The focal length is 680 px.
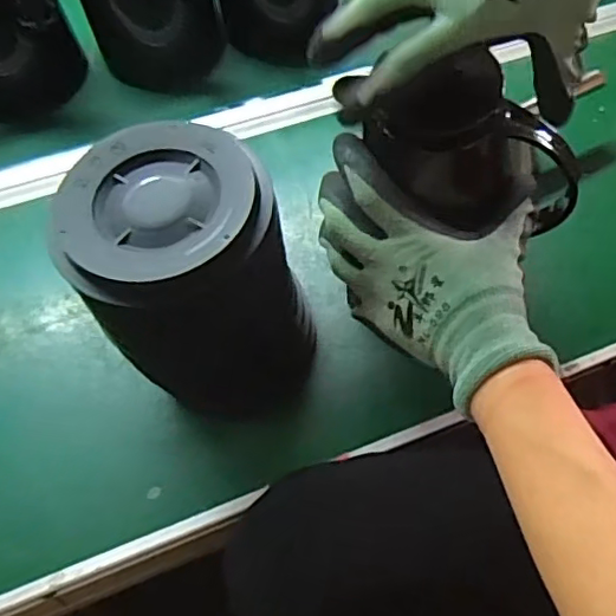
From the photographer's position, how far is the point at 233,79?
698 mm

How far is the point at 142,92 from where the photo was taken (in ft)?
2.339

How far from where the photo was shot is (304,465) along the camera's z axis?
509mm

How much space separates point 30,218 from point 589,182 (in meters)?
0.517

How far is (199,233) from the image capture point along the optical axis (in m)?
0.377

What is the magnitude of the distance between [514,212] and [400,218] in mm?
79

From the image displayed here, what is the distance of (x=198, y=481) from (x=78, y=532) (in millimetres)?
82

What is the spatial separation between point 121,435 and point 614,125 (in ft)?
1.744

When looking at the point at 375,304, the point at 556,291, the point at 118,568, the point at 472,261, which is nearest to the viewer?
the point at 472,261

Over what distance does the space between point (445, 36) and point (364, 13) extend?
4.6 centimetres

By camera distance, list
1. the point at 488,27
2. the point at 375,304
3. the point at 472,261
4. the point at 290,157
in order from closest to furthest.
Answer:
the point at 488,27, the point at 472,261, the point at 375,304, the point at 290,157

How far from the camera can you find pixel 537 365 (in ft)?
1.156

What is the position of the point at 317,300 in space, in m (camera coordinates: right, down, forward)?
(0.009, -0.007, 0.571)

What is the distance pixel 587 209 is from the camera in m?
0.599

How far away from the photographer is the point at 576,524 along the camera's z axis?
0.295m

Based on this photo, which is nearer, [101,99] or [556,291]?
[556,291]

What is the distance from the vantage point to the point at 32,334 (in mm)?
584

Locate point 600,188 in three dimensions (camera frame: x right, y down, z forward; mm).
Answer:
(277, -112, 608)

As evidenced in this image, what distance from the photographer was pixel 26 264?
2.027ft

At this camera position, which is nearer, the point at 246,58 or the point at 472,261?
the point at 472,261

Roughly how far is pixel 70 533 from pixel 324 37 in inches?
14.47

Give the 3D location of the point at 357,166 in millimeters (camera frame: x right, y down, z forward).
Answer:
(31, -87, 408)

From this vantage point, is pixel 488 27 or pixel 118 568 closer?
pixel 488 27
